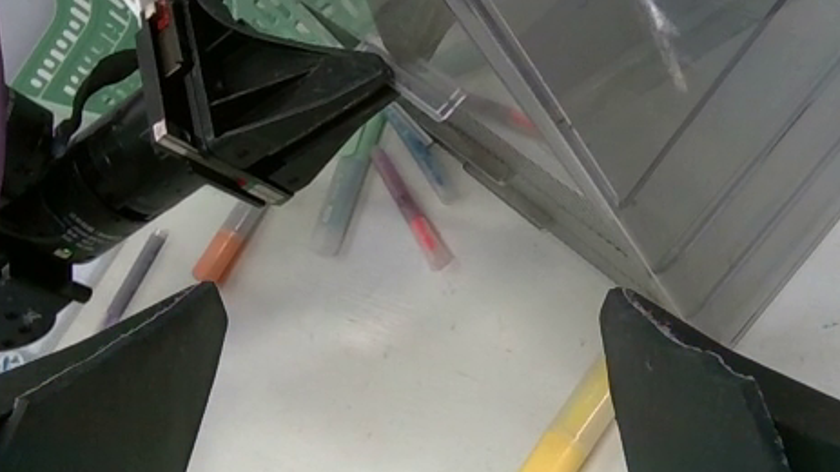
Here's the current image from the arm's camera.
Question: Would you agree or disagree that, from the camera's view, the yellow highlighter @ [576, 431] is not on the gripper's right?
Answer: Disagree

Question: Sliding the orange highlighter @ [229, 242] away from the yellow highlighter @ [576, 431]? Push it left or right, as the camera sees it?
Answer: Left

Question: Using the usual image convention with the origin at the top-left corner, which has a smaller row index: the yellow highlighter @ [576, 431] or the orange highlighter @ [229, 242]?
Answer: The orange highlighter

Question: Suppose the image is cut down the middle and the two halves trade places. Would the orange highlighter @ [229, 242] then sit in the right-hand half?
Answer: Yes

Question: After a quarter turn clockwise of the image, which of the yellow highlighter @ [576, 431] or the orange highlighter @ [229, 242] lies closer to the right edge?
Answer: The orange highlighter

